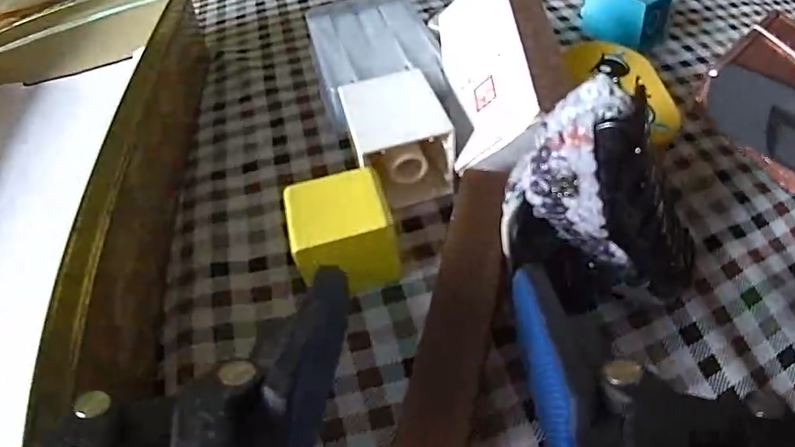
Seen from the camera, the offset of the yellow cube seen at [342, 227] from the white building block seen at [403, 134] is 2 cm to the left, 3 cm down and 2 cm back.
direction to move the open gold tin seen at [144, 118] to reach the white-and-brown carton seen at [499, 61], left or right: right
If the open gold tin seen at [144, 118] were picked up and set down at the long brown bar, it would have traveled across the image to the right.
